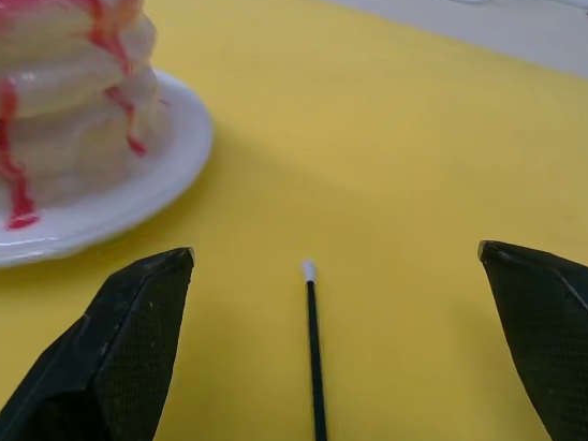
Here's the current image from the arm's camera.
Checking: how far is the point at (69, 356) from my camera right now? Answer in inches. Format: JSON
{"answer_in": 2.4}
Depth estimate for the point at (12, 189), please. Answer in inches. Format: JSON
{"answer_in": 4.6}
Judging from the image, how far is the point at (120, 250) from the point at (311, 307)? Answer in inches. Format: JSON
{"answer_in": 2.4}
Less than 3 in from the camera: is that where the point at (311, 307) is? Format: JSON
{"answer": false}
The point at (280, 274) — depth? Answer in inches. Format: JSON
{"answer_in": 5.0}
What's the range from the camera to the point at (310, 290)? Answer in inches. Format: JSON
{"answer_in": 4.8}
